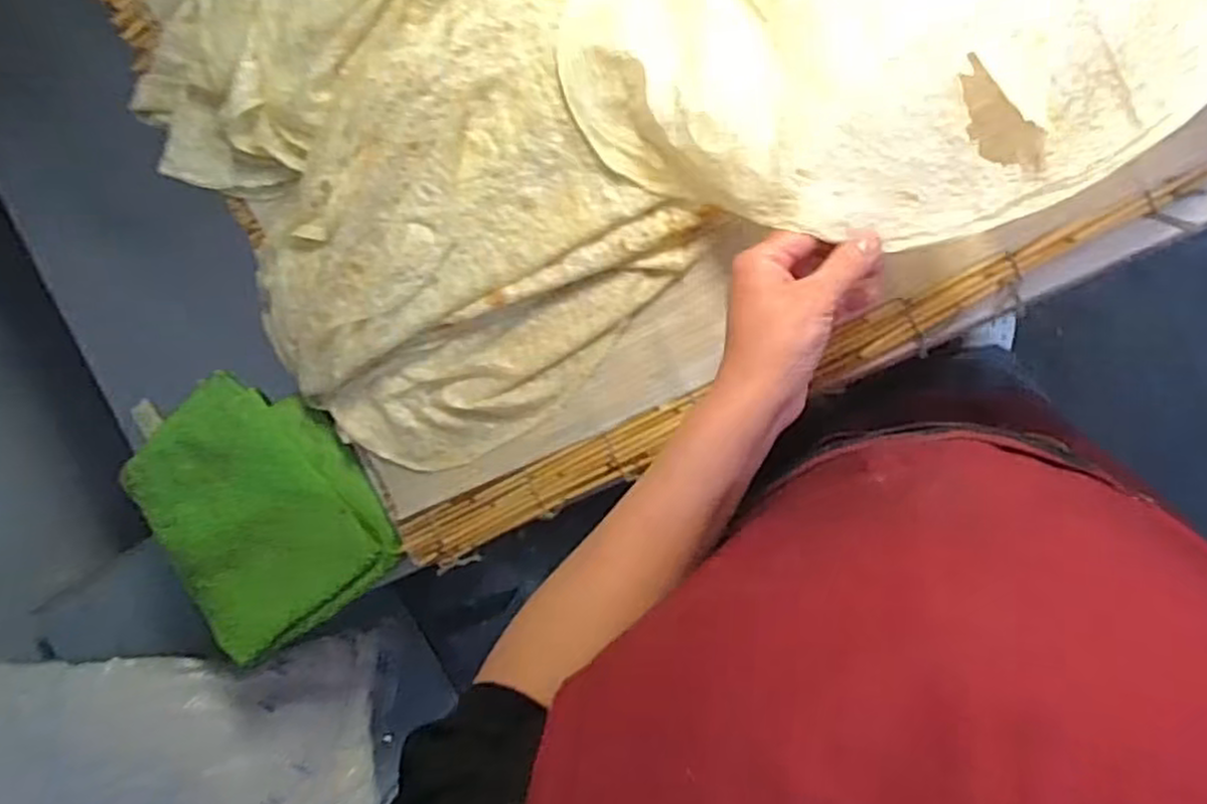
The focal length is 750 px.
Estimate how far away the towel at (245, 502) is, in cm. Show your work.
Endpoints: (192, 390), (327, 620)
Real size: about 23.5 cm
Size in pixels = sqrt((327 - 192)^2 + (620 - 390)^2) = 267 px
Distance from the camera = focal length * real size / size in pixels = 750 * 23.5 / 267 = 66.0 cm
